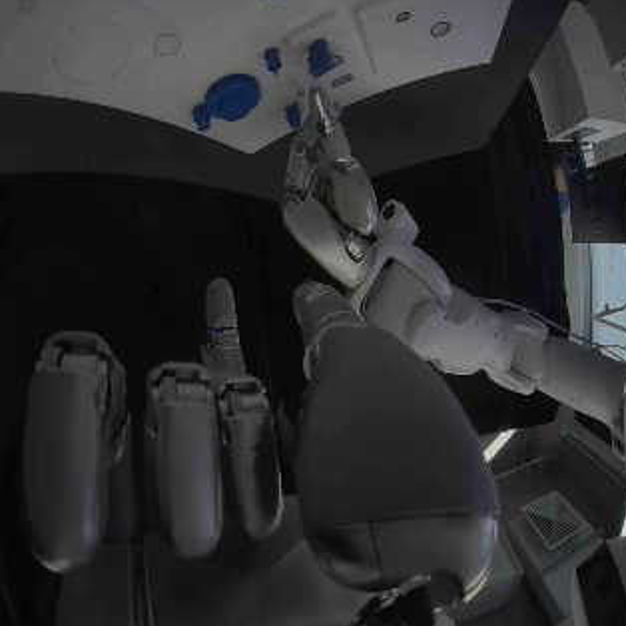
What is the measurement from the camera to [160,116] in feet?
0.803

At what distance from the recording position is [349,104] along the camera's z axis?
358 mm

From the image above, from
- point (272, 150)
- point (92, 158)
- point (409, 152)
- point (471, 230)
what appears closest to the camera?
point (92, 158)

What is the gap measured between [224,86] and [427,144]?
515 mm

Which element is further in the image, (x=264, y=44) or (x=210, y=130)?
(x=210, y=130)

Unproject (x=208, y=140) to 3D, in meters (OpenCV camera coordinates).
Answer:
(-0.146, -0.204, 0.342)

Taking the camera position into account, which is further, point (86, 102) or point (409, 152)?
point (409, 152)

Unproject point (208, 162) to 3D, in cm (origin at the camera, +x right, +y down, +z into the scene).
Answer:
(-17.0, -20.8, 40.6)

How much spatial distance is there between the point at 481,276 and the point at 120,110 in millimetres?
1343

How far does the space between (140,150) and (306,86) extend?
22.5 centimetres

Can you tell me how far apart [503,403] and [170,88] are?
148.9 cm

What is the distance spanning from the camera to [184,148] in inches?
13.20

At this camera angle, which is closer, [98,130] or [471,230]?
[98,130]

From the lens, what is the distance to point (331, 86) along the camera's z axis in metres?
0.292

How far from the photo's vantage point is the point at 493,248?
3.663ft

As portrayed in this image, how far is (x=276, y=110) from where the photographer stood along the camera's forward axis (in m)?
0.325

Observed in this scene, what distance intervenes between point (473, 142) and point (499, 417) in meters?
1.051

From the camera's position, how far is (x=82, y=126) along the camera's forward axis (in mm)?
194

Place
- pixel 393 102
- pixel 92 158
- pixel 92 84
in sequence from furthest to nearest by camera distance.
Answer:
pixel 393 102, pixel 92 158, pixel 92 84

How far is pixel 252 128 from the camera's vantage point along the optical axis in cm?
34.8

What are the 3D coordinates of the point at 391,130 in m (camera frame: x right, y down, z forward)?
(0.157, -0.285, 0.474)

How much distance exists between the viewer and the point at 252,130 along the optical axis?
13.90 inches

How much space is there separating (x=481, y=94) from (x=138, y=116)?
1.648 feet
